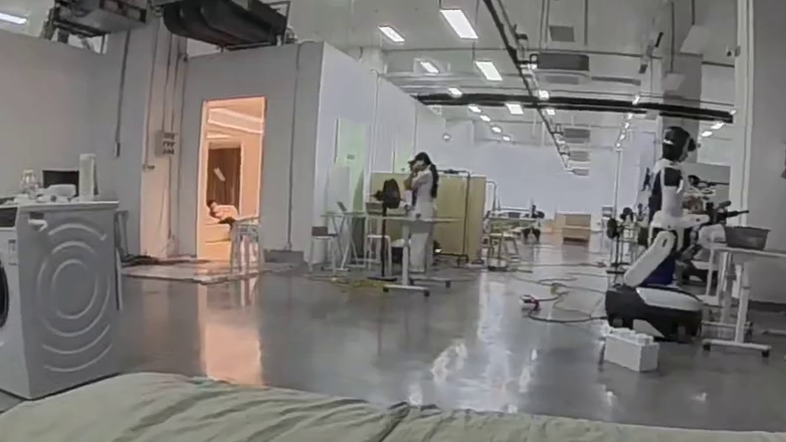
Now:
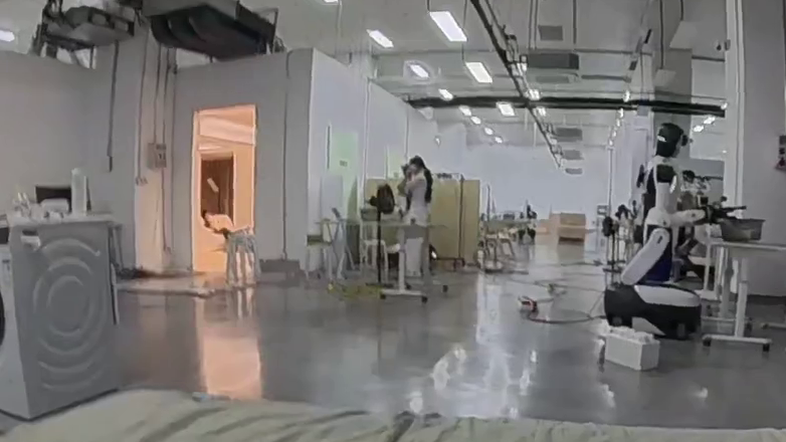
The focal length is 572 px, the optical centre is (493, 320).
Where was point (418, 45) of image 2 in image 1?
[429, 42]
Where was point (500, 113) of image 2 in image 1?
[508, 111]
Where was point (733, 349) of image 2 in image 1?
[732, 354]
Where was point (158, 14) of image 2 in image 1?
[170, 3]
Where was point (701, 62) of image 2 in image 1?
[710, 68]
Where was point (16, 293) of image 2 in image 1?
[21, 275]
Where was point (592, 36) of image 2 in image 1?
[603, 38]
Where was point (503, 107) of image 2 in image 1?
[511, 106]
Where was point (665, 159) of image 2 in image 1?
[672, 162]
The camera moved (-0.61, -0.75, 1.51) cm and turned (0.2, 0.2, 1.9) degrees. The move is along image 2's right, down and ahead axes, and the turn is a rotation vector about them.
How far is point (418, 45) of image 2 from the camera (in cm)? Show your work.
Same point in image 1: (429, 42)
Lens distortion: too large to triangulate
Depth ~ 760.5 cm
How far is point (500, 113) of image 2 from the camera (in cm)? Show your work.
Same point in image 1: (508, 111)
Lens distortion: too large to triangulate
Depth ~ 733.2 cm
